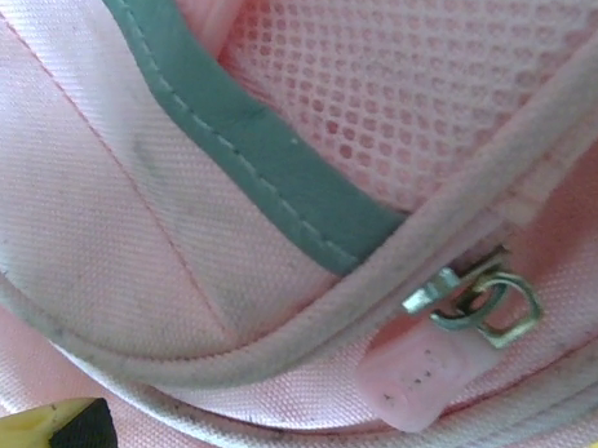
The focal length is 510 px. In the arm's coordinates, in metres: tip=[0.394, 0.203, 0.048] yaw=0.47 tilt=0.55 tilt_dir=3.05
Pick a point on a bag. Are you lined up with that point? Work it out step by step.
Bag: at (368, 264)
Going straight down, the gripper lands at: (351, 417)
Offset right in the image ≈ 0.011 m
Offset up in the image ≈ 0.034 m
Image right, in the arm's axes = (cos(yaw), sin(yaw)) = (cos(0.47), sin(0.47)) = (0.892, 0.453)
Image up, in the arm's axes = (-sin(yaw), cos(yaw)) = (-0.453, 0.892)
Move = offset right × image right + offset up × image up = 0.011 × (0.892, 0.453) + 0.034 × (-0.453, 0.892) = (-0.006, 0.035) m
Goal = tip + move = (0.394, 0.203) + (-0.006, 0.035) = (0.388, 0.238) m
Length of the move = √((-0.006)² + 0.035²) = 0.036 m
Lined up (within 0.02 m)? 0.036 ≥ 0.02, so no
